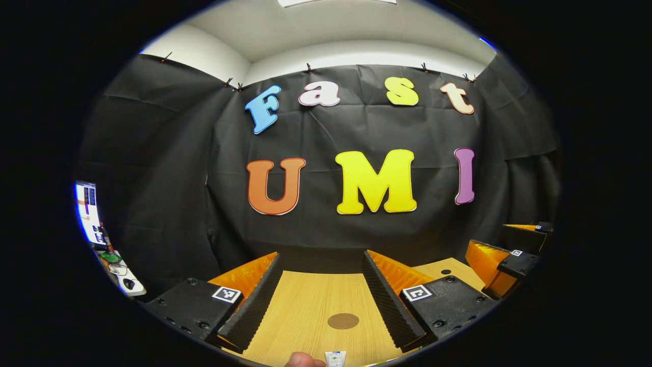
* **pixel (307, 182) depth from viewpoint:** 70.3 cm
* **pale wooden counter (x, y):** (305, 306)
